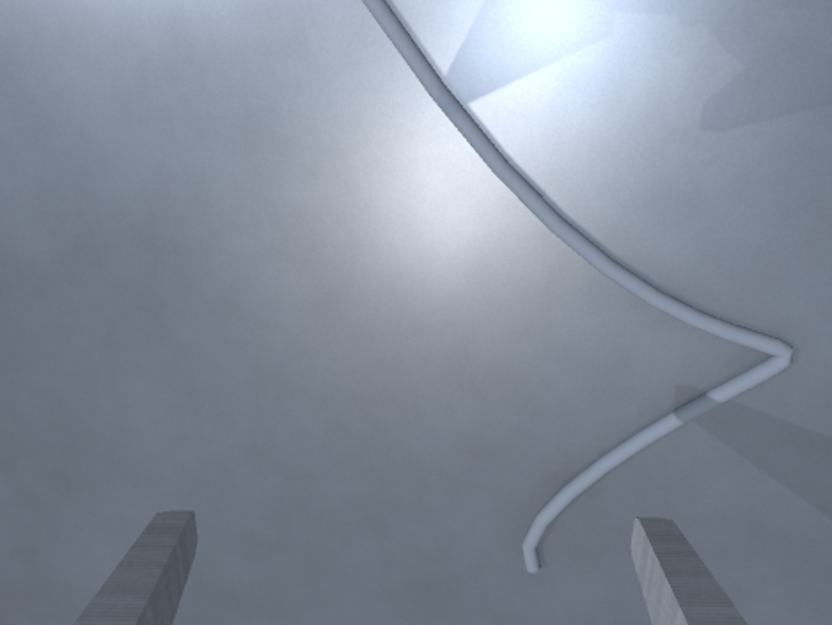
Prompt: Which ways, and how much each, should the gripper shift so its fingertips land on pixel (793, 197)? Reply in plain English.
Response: Approximately 104 mm right, 14 mm up and 113 mm forward.

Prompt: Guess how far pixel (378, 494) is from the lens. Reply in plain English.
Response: Pixel (378, 494) sits about 269 mm away.

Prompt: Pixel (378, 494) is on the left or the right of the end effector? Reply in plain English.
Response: Left, no doubt.

